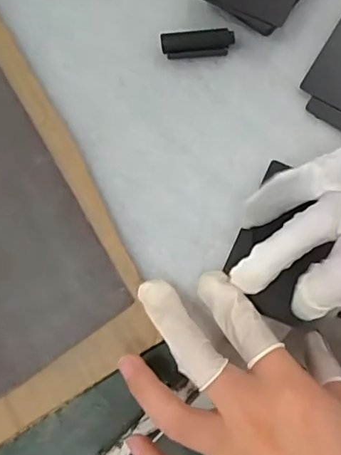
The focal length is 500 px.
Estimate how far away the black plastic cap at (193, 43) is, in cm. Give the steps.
Opposite edges: (161, 47), (235, 41)
Real span ≈ 4.6 cm
Span in pixels = √((235 − 161)² + (47 − 41)²) = 74 px
Distance = focal length × real span ÷ span in pixels = 500 × 4.6 ÷ 74 = 31.1 cm
